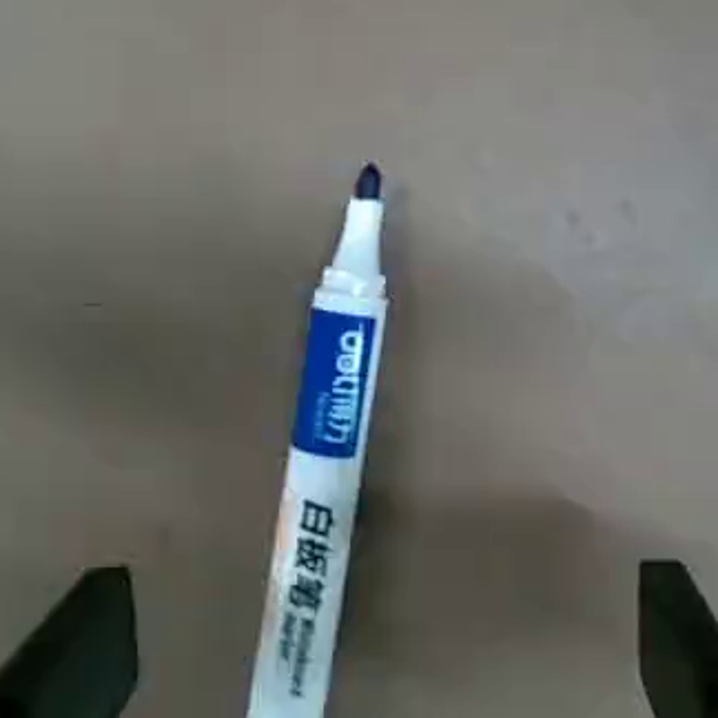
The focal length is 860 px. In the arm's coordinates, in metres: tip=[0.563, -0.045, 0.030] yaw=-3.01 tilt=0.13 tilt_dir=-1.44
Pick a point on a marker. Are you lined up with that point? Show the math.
Marker: pixel (322, 444)
Where the gripper would land: (401, 531)
Gap right in the picture ≈ -0.014 m
Gap up in the picture ≈ 0.021 m
Picture right, in the arm's axes = (cos(yaw), sin(yaw)) = (cos(-3.01), sin(-3.01)) = (-0.991, -0.131)
Picture up, in the arm's axes = (-sin(yaw), cos(yaw)) = (0.131, -0.991)
Move = gap right × picture right + gap up × picture up = -0.014 × (-0.991, -0.131) + 0.021 × (0.131, -0.991) = (0.017, -0.019) m
Goal = tip + move = (0.563, -0.045) + (0.017, -0.019) = (0.580, -0.064) m
Length of the move = √(0.017² + (-0.019)²) = 0.025 m
Lined up (within 0.02 m)? 0.025 ≥ 0.02, so no
